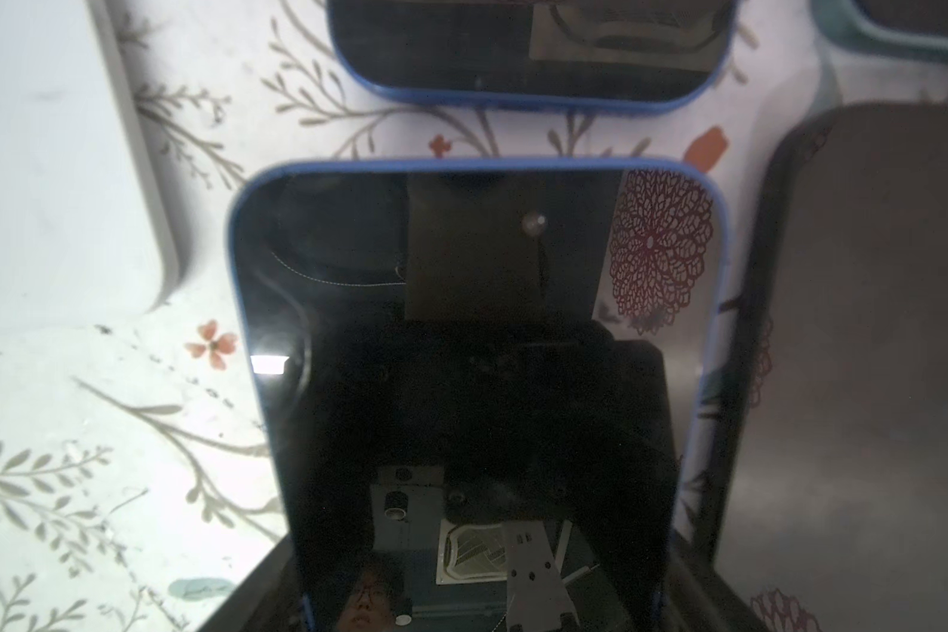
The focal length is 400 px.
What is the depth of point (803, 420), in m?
0.082
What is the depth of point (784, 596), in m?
0.091
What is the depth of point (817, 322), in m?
0.077
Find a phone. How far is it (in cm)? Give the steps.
Position in the image: (538, 33)
Opposite edges: (331, 36), (730, 36)
Size in the image = 730 - 331 = 399 px
Physical size: about 7.0 cm
Distance from the camera = focal length * physical size / size in the image = 400 * 7.0 / 399 = 7.0 cm
